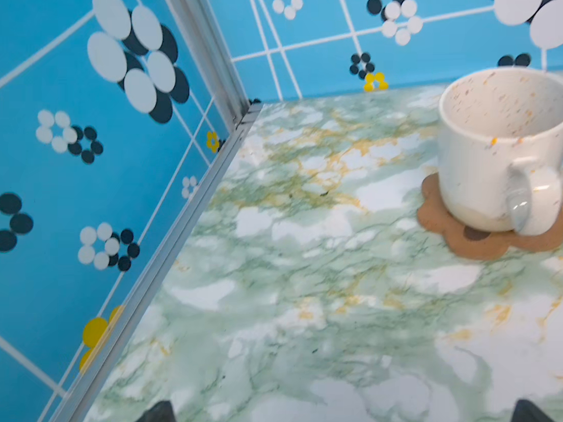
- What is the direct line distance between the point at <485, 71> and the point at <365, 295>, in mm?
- approx 192 millimetres
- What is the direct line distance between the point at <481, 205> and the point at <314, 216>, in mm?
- approx 165 millimetres
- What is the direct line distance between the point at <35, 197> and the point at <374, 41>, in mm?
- approx 434 millimetres
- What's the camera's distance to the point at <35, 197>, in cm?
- Looks like 35.4 centimetres.
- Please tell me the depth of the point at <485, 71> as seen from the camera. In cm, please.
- 25.0 centimetres, roughly.
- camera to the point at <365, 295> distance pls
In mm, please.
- It's about 272 millimetres away.
